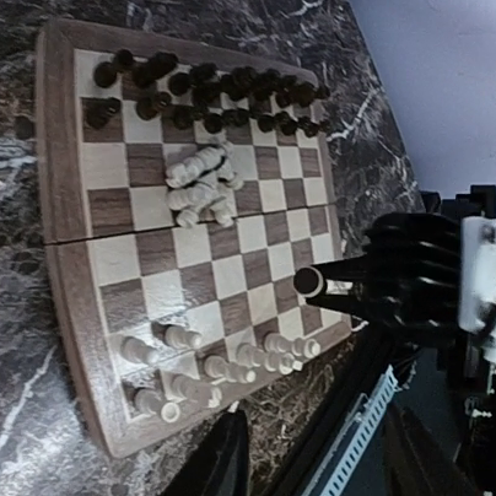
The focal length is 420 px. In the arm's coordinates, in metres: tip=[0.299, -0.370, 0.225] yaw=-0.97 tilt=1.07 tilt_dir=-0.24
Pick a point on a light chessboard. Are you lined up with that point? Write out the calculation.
Light chessboard: at (134, 274)
Where the gripper would land if it went straight down: (42, 339)
Error right in the picture ≈ 0.054 m
Error up in the picture ≈ 0.045 m
Picture right, in the arm's axes = (cos(yaw), sin(yaw)) = (cos(-0.97), sin(-0.97)) = (0.565, -0.825)
Picture up, in the arm's axes = (-sin(yaw), cos(yaw)) = (0.825, 0.565)
Move = error right × picture right + error up × picture up = 0.054 × (0.565, -0.825) + 0.045 × (0.825, 0.565) = (0.068, -0.019) m
New position = tip + move = (0.299, -0.370) + (0.068, -0.019) = (0.367, -0.389) m
Length of the move = √(0.068² + (-0.019)²) = 0.071 m
Lined up (within 0.02 m)? 0.071 ≥ 0.02, so no
